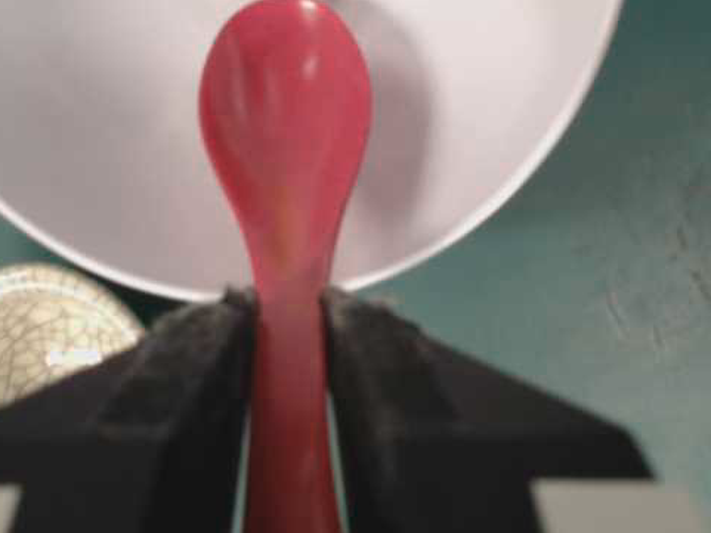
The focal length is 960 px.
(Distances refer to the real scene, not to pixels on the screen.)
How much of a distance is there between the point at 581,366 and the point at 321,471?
167 millimetres

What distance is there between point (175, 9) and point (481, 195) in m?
0.097

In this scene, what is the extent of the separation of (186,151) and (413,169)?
0.057 meters

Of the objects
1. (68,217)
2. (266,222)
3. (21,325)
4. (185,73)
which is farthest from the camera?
(21,325)

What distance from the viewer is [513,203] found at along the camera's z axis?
0.274 m

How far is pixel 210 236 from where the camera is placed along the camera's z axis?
0.229 metres

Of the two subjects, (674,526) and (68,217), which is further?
(68,217)

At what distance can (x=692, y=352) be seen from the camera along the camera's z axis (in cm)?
28.9

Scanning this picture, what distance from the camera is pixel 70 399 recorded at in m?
0.094

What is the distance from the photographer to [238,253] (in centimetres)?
22.8

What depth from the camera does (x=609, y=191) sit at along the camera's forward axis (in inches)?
10.65

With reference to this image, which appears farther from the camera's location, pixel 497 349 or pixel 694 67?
pixel 497 349

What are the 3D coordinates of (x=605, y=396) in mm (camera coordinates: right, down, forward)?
(76, 40, 297)

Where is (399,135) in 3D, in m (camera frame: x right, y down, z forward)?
(0.011, -0.032, 0.237)

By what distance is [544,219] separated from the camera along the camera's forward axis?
0.904 feet

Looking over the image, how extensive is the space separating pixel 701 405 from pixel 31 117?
21.0cm

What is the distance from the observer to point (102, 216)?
0.221 metres
